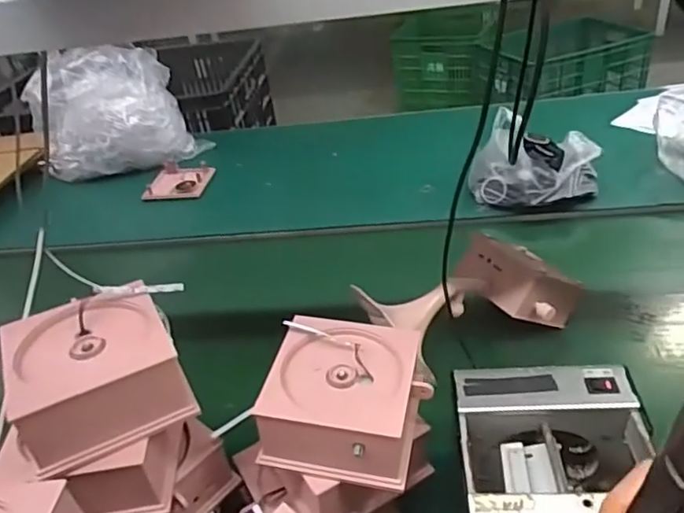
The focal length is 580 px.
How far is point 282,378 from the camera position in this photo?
427 mm

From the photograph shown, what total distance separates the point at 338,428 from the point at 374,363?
2.38 inches

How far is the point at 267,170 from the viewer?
107.1cm

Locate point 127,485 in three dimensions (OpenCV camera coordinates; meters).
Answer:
(-0.143, 0.152, 0.387)

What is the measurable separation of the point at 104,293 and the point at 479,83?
2.318 m

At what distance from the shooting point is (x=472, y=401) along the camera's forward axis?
0.417 metres

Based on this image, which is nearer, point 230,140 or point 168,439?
point 168,439

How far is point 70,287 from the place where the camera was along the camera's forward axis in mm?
578

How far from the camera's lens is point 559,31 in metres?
2.448

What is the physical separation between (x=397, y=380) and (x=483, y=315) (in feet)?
0.847

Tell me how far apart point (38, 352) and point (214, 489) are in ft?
0.569

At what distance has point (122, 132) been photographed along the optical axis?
3.525 feet

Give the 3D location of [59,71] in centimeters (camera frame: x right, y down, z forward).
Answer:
(-49.4, -32.2, 101.6)

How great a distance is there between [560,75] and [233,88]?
1.389 metres

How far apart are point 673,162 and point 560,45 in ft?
5.927

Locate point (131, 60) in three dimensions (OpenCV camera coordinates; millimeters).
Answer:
(-388, -361, 1074)

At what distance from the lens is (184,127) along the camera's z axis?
3.767 feet

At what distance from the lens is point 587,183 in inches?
33.40

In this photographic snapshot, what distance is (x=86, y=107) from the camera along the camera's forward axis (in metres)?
1.065

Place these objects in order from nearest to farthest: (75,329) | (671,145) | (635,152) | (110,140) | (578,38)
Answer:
(75,329) < (671,145) < (635,152) < (110,140) < (578,38)

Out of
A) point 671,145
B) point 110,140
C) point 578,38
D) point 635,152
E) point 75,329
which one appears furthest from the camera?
point 578,38

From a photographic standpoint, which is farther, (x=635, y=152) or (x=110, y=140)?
(x=110, y=140)
